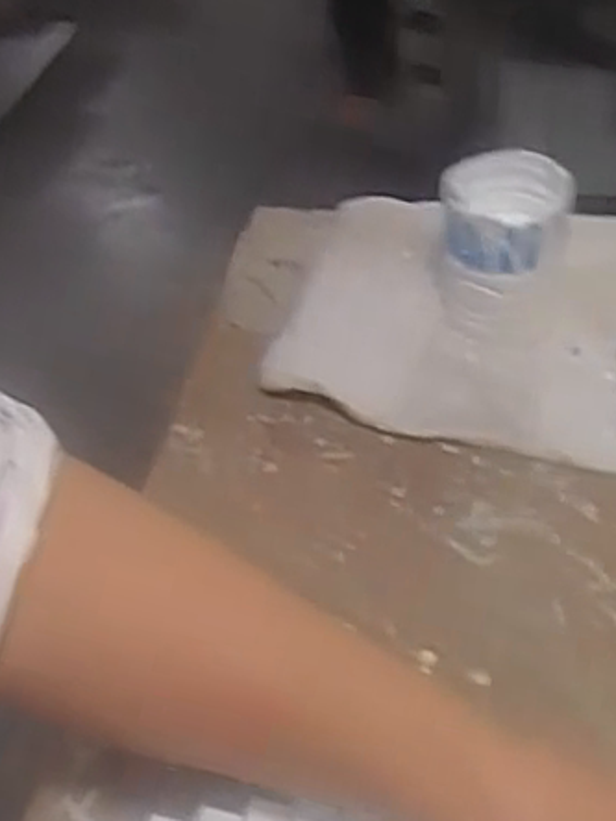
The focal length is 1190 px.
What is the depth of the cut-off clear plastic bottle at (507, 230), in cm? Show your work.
Endpoints: (490, 150), (490, 335)
Actual span ≈ 10.0 cm
Span in pixels = 335 - 150 = 185 px
Depth = focal length * actual span / span in pixels = 1190 * 10.0 / 185 = 64.3 cm
